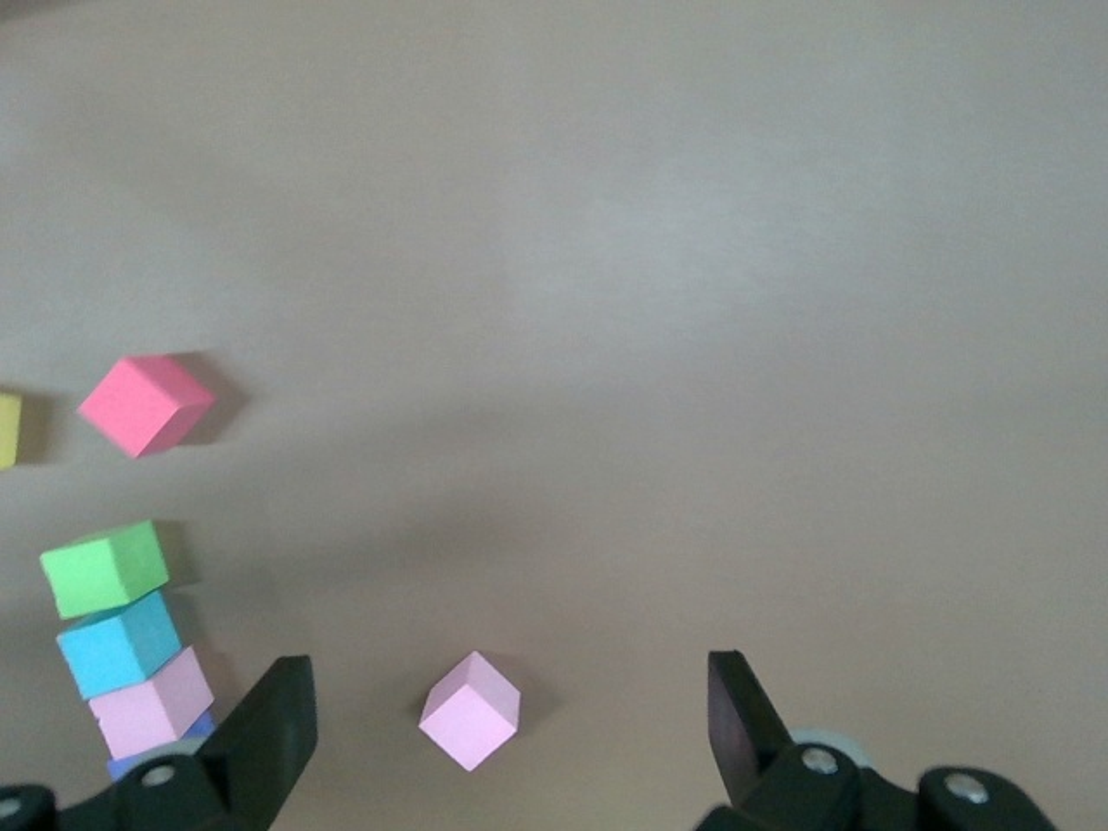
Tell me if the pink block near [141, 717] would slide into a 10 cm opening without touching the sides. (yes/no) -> Yes
